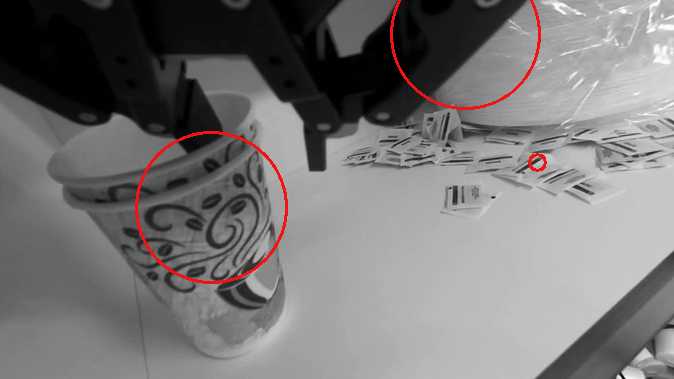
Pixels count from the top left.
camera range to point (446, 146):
36.5 centimetres
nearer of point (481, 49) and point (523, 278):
point (523, 278)
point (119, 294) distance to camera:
29.7 centimetres
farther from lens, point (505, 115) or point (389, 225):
point (505, 115)
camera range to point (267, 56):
8.6 centimetres
